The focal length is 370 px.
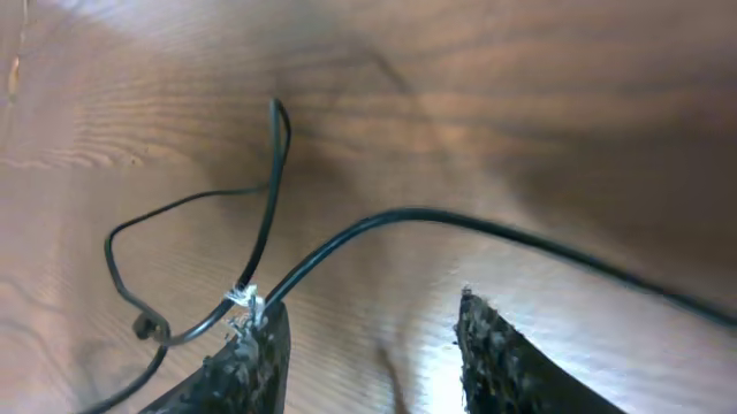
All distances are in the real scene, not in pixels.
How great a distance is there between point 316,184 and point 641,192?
0.162 metres

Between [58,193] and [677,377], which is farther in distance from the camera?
[58,193]

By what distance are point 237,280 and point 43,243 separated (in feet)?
1.495

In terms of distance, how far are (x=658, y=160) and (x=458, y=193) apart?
0.076 metres

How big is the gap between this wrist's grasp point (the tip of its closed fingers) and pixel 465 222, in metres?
0.095

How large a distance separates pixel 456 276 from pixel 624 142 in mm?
86

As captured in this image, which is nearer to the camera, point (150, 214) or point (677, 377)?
point (677, 377)

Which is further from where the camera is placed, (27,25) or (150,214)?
(27,25)

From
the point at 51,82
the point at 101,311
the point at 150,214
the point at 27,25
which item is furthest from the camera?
the point at 27,25

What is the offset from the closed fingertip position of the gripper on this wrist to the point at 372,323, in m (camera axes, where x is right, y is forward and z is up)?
(0.004, 0.102, -0.028)

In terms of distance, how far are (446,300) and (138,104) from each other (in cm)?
37.7

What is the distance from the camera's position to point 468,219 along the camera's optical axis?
0.566 feet

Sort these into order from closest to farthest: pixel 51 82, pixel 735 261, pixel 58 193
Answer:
1. pixel 735 261
2. pixel 58 193
3. pixel 51 82

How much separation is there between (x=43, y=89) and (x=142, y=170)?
16.31 inches

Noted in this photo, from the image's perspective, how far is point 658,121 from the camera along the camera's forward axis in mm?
135

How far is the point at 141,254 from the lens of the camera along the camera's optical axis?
0.351 metres

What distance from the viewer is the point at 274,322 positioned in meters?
0.083

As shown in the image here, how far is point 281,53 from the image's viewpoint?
0.260 m

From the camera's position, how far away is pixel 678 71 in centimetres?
13.3

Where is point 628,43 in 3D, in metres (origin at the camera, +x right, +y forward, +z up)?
(0.101, 0.142, 0.063)

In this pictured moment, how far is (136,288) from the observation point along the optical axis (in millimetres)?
351

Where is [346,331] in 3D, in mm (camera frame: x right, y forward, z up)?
(-11, 206, -70)

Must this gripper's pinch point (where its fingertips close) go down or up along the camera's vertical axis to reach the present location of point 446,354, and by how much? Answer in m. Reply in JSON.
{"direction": "down", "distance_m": 0.034}

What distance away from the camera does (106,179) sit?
417mm

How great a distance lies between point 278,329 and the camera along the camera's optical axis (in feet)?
0.276

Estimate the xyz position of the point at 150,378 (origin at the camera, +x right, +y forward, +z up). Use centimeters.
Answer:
(-18.7, 32.2, -15.1)

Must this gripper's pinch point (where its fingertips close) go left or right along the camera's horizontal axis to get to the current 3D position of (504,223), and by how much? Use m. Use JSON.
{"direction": "right", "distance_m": 0.061}
